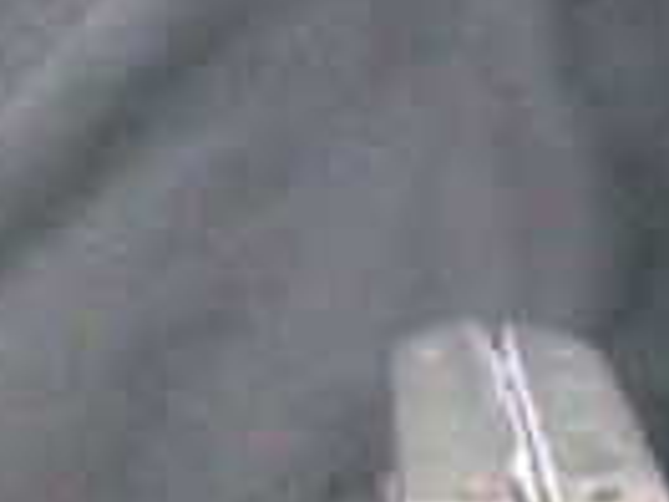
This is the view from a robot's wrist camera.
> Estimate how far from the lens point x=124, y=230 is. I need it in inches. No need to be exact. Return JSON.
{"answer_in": 6}
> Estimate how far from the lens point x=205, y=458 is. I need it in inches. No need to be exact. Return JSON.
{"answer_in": 6}
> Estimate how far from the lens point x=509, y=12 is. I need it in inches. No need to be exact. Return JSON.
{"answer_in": 7}
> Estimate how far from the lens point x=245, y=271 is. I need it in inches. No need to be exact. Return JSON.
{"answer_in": 6}
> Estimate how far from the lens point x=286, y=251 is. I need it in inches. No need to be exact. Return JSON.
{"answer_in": 6}
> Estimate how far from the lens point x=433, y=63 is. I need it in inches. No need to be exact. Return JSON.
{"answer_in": 7}
